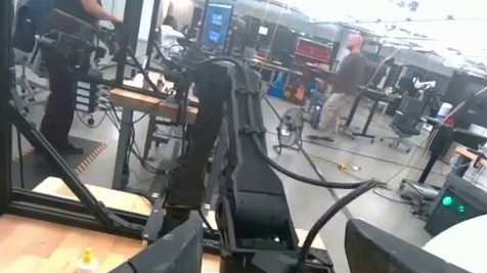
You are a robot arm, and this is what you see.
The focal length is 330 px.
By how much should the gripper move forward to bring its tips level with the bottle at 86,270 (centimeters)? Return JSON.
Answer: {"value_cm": 30.8}
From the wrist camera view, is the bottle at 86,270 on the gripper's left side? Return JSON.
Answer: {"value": true}
